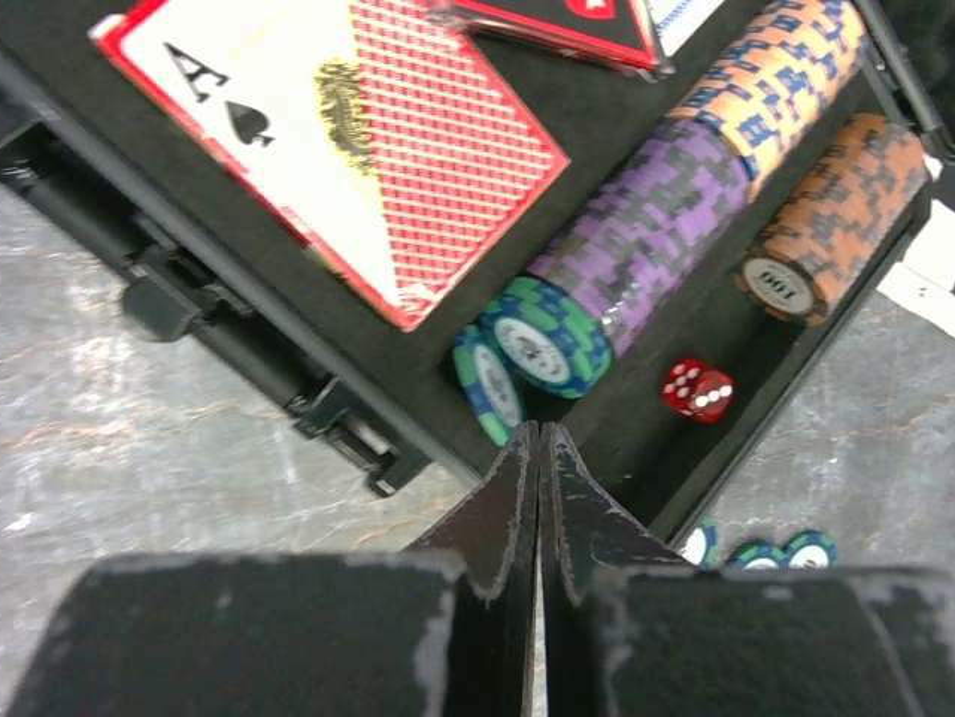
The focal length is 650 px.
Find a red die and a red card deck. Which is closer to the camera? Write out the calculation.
Red die: at (699, 384), depth ~ 22.3 cm
Red card deck: at (339, 97), depth ~ 15.2 cm
Comparison: 15.2 < 22.3
Closer to the camera: red card deck
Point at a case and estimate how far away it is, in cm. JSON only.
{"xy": [61, 130], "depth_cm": 13.9}
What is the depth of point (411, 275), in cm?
16.4
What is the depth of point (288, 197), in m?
0.150
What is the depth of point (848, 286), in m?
0.219
